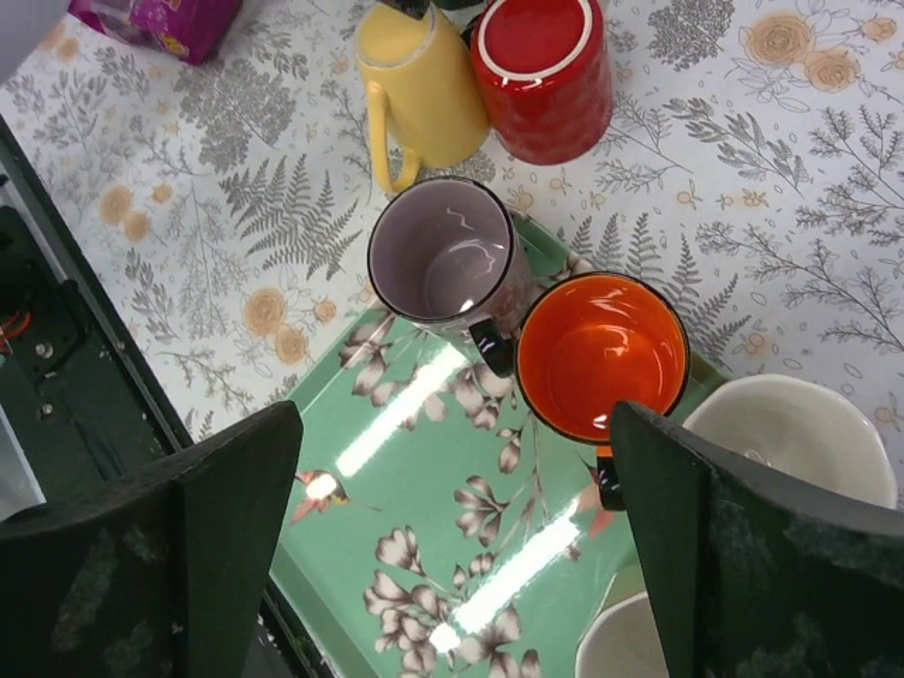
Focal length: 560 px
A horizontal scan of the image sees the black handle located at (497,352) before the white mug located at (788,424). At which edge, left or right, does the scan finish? right
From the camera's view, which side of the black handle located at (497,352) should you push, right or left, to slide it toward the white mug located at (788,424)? left
